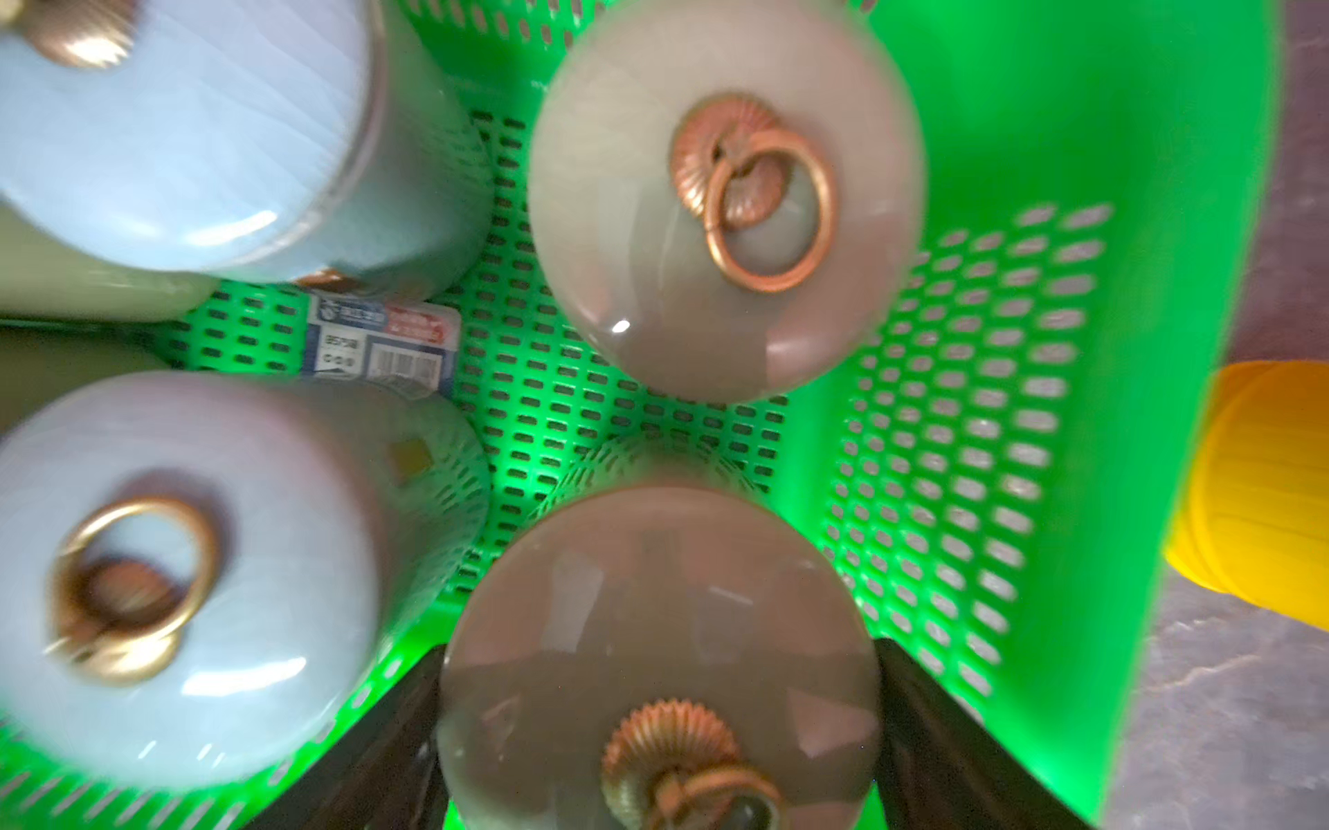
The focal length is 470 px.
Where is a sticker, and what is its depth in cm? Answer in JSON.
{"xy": [390, 344], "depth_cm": 17.3}
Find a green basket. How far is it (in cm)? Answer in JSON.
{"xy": [971, 465], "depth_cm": 11.9}
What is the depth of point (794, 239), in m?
0.08
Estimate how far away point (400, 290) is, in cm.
14.8
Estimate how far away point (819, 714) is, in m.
0.08
